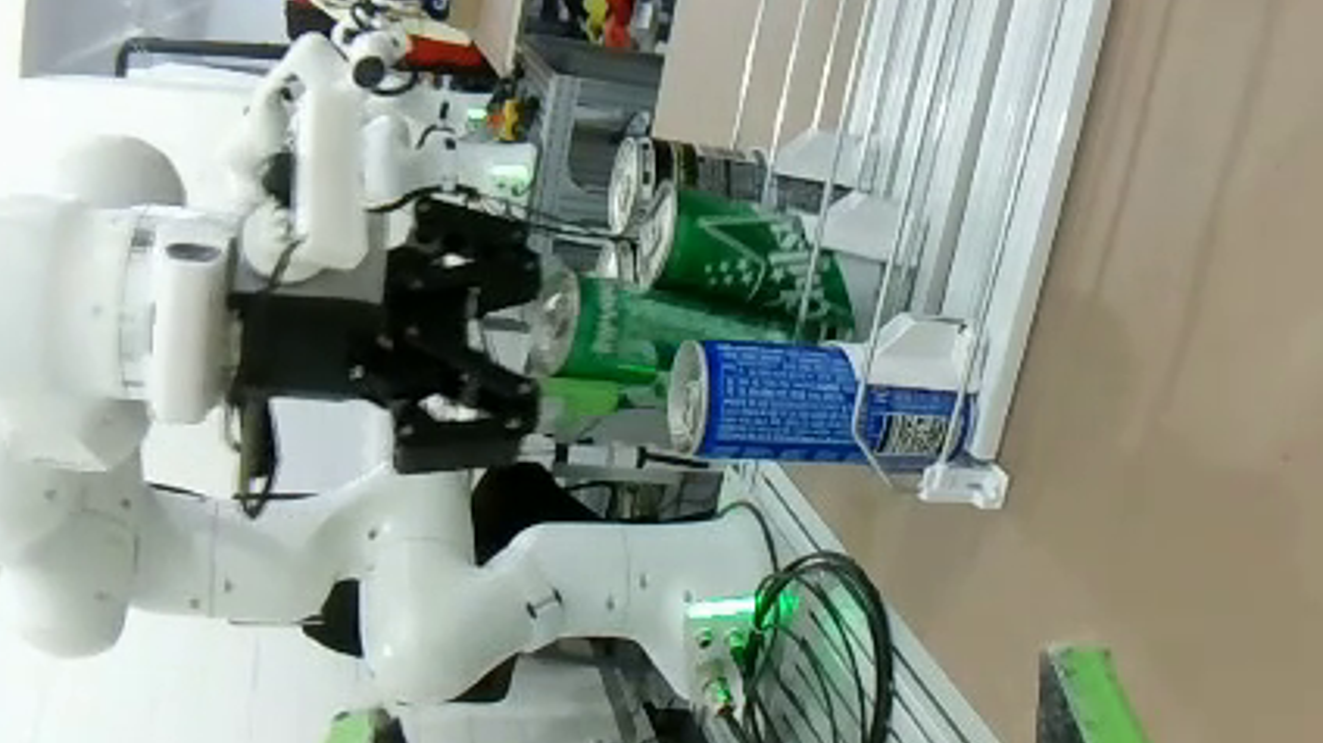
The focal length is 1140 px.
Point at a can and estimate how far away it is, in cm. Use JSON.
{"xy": [594, 326], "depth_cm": 50.4}
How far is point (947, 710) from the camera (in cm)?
81.5
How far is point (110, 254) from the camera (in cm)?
42.0
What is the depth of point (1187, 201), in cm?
41.2
